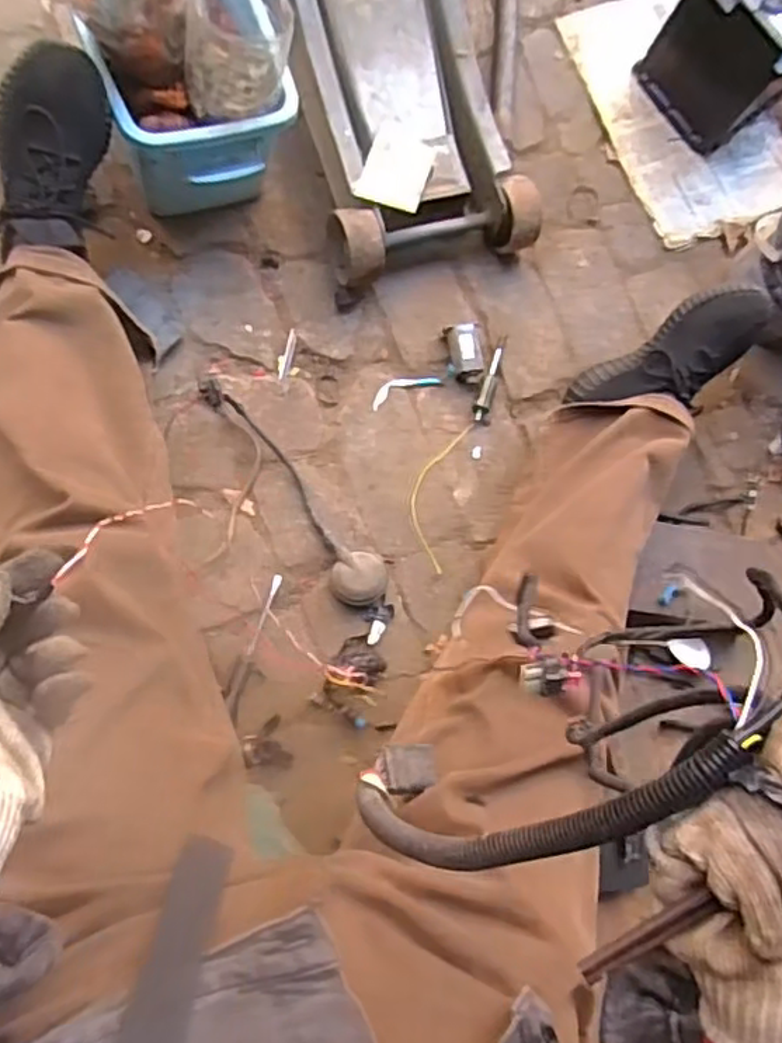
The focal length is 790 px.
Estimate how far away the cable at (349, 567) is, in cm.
92.1
